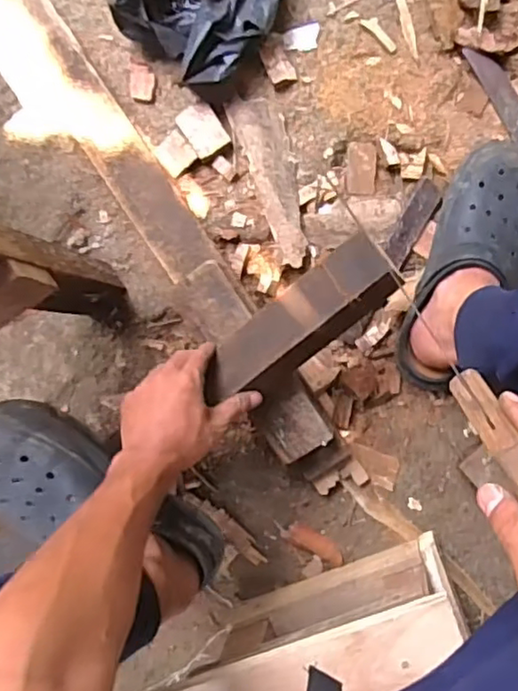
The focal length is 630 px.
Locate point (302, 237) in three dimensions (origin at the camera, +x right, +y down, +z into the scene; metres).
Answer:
(0.054, -0.125, 0.745)

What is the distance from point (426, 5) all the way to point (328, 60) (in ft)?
0.42

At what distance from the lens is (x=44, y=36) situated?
74.5 cm

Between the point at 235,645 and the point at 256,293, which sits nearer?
the point at 235,645

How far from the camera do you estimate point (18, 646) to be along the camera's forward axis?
318 mm

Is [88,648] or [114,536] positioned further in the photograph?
[114,536]

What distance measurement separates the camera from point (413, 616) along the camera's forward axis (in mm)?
477

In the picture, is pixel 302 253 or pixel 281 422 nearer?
pixel 281 422

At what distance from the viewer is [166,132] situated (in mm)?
770

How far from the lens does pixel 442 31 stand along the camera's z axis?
728 millimetres

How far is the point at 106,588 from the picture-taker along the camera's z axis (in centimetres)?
37.9

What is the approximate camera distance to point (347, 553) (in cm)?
74.6

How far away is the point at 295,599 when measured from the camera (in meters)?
0.71

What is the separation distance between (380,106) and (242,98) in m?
0.16

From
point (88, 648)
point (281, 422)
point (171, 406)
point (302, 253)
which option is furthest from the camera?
point (302, 253)

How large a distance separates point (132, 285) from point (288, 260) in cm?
18.5

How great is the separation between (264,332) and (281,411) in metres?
0.10

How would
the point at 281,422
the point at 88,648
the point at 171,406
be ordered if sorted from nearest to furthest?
the point at 88,648
the point at 171,406
the point at 281,422

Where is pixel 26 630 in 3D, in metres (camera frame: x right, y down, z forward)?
(-0.116, 0.144, 0.325)

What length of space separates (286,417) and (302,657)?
0.26 m

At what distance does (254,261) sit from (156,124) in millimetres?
193

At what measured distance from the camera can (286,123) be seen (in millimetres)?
750

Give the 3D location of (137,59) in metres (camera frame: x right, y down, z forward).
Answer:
(-0.136, -0.329, 0.777)
